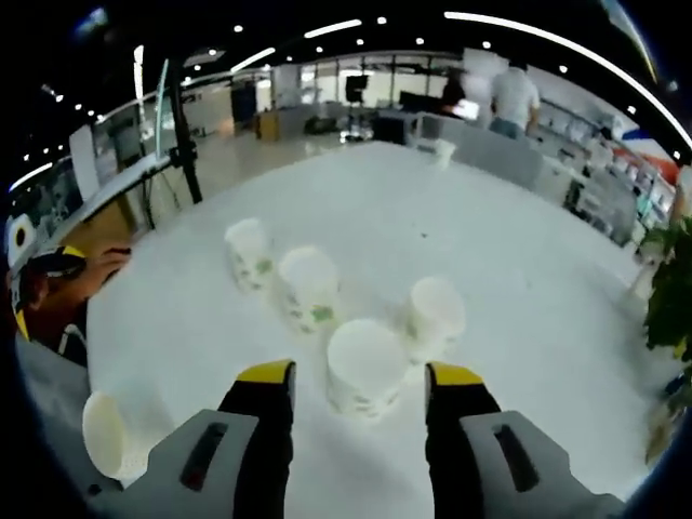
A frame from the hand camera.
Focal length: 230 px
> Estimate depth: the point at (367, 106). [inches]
170.0 inches.
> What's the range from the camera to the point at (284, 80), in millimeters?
3830 millimeters.
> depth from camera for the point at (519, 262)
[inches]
13.5 inches.
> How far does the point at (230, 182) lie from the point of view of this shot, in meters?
2.771 meters.
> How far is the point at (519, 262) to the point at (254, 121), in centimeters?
592.6 centimeters.
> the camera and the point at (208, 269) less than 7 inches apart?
No.
